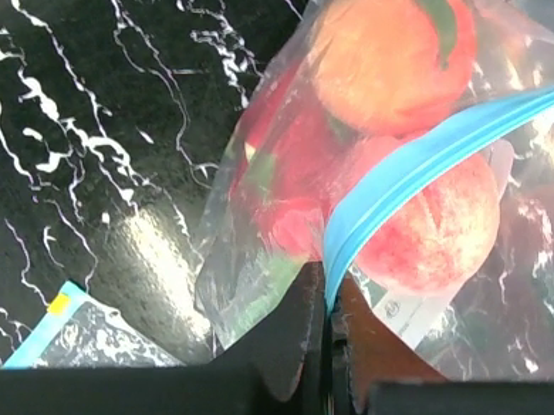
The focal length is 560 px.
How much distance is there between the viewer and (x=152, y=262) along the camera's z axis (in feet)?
1.248

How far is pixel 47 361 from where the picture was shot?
15.21 inches

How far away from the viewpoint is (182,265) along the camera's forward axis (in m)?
0.382

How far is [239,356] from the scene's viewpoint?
87mm

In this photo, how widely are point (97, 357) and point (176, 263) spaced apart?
84mm

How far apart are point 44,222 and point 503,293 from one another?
1.026ft

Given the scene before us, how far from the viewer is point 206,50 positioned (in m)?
0.359

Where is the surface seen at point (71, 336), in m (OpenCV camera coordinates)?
(-0.136, 0.086, 0.384)

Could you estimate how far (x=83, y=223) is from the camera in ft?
1.228

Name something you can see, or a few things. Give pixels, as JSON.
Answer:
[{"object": "blue-green zipper", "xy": [492, 128]}, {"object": "orange fruit", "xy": [378, 50]}]

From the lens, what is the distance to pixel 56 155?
0.366 metres

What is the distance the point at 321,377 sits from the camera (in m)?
0.084

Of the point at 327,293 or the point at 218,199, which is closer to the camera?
the point at 327,293

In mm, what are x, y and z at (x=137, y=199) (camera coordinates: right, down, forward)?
(-90, -5, 373)

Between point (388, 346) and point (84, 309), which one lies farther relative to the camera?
point (84, 309)

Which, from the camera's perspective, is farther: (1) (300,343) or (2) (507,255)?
(2) (507,255)

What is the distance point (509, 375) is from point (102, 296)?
11.13 inches

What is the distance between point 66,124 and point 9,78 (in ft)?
0.138
